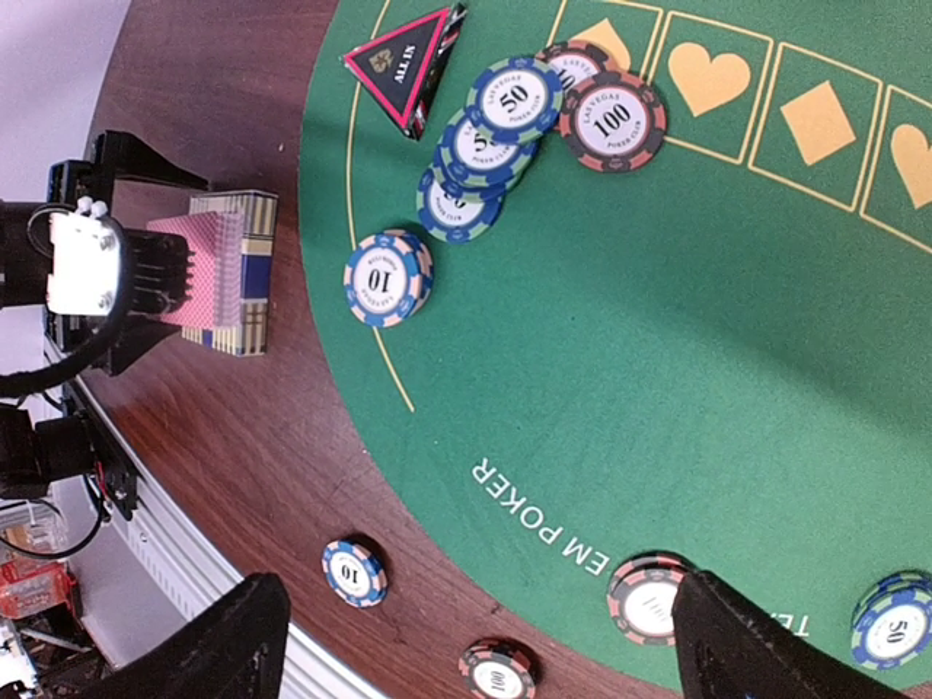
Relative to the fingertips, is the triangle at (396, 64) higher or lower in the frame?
Higher

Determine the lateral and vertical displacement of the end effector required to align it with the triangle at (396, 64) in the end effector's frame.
Left by 1.5 inches; up by 4.9 inches

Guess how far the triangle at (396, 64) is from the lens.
7.8 inches

